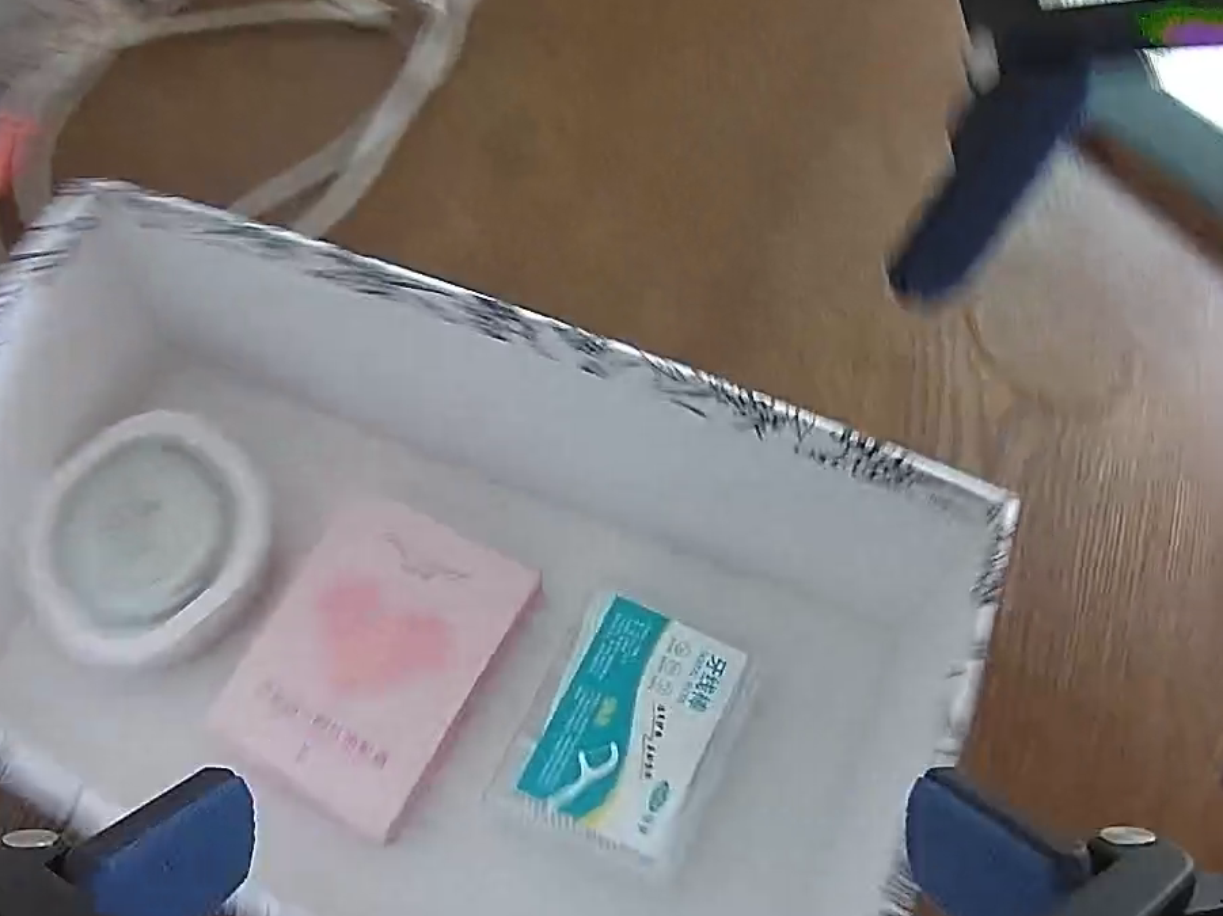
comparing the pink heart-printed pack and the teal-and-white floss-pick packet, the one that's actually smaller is the teal-and-white floss-pick packet.
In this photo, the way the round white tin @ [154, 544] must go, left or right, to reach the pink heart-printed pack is right.
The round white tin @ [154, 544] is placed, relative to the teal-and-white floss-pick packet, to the left in this shot.
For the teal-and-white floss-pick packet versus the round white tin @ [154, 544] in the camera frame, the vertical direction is down.
